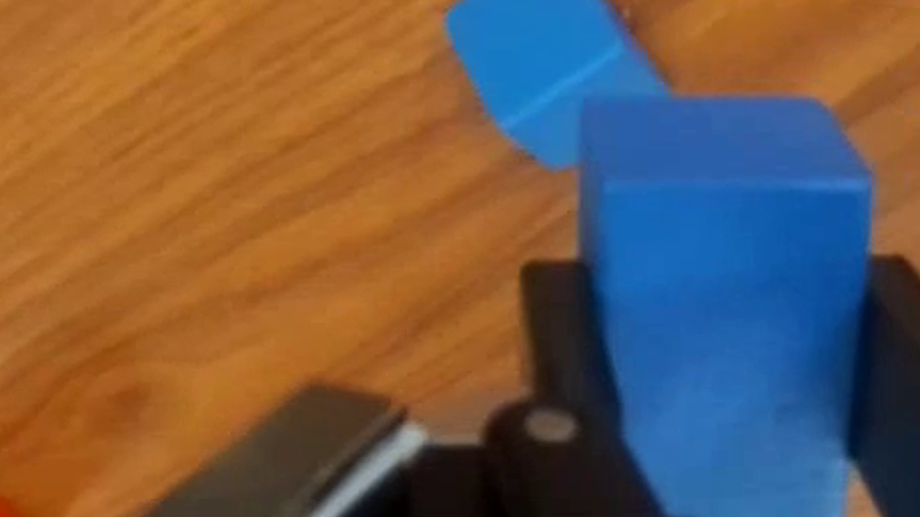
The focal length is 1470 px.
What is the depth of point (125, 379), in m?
0.331
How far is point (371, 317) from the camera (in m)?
0.323
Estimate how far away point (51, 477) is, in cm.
34.1
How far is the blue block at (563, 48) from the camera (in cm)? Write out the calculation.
Physical span ≈ 3.0 cm
Edge pixels: (484, 104), (614, 14)
Span in the image = sqrt((614 - 484)^2 + (104 - 14)^2) = 158 px
Distance from the camera = focal length * physical span / span in the image = 1470 * 3.0 / 158 = 27.9 cm
